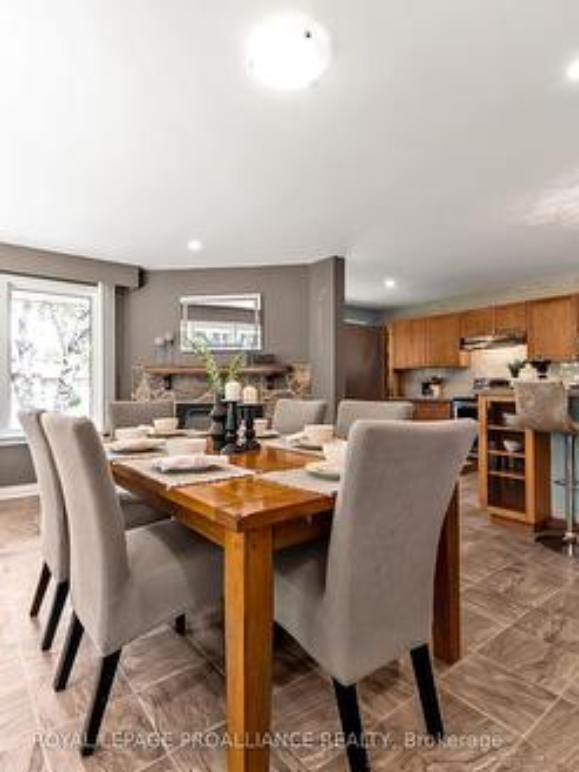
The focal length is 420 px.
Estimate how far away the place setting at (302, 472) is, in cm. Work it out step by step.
Edge pixels: (259, 474), (343, 474)
Physical span ~ 27.6 cm
Span in the image = 343 - 259 = 84 px
Depth = focal length * physical span / span in the image = 420 * 27.6 / 84 = 138.0 cm
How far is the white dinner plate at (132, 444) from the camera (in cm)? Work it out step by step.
Edge pixels: (108, 447), (163, 444)
Physical span ~ 25.8 cm
Span in the image = sqrt((163 - 108)**2 + (447 - 444)**2) = 55 px
Depth = focal length * physical span / span in the image = 420 * 25.8 / 55 = 197.0 cm
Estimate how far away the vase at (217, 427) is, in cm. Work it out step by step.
Edge pixels: (219, 395), (217, 452)
Physical span ~ 29.6 cm
Span in the image = sqrt((219 - 217)**2 + (452 - 395)**2) = 57 px
Depth = focal length * physical span / span in the image = 420 * 29.6 / 57 = 218.1 cm
